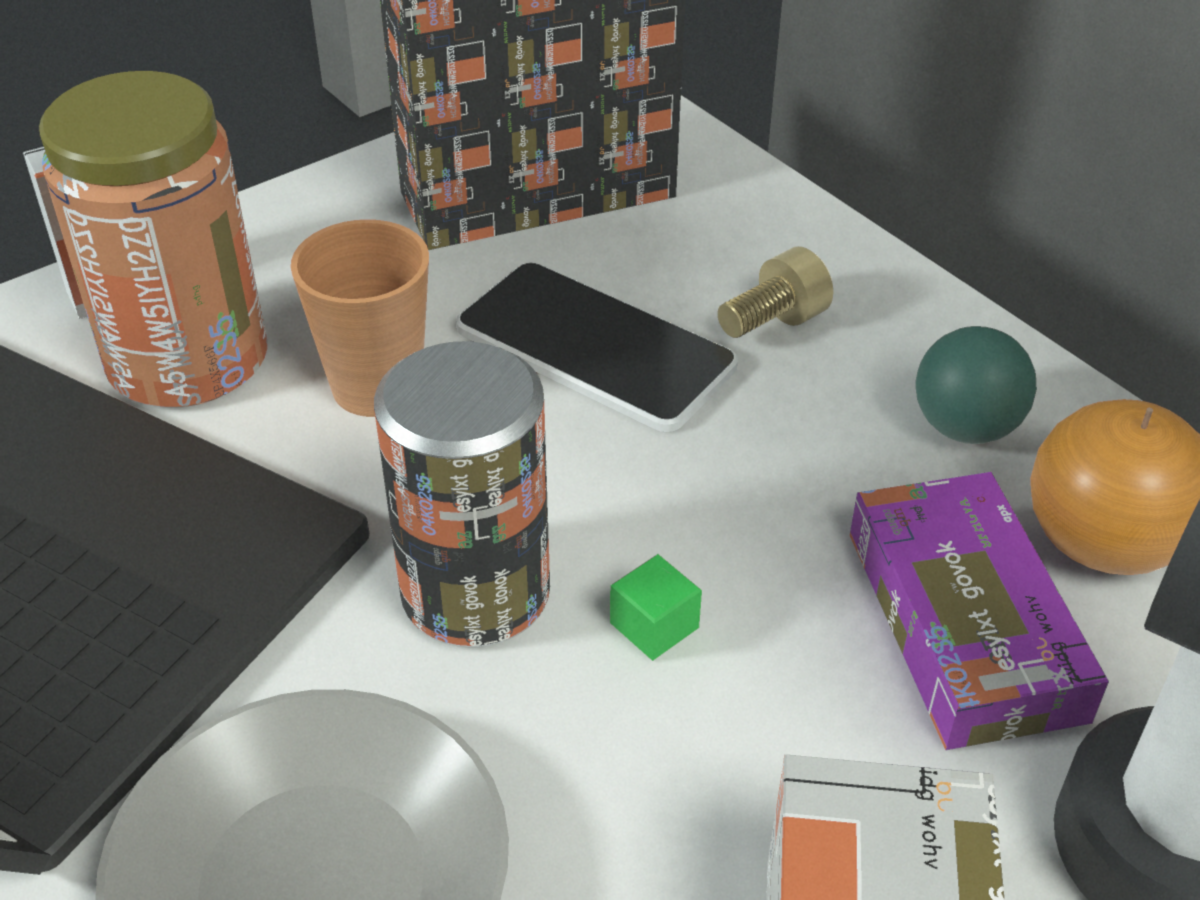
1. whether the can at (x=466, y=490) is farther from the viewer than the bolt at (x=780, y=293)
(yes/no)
No
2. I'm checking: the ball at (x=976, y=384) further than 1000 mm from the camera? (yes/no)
No
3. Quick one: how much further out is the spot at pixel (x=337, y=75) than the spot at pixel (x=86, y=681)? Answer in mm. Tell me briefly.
It's 1836 mm deeper.
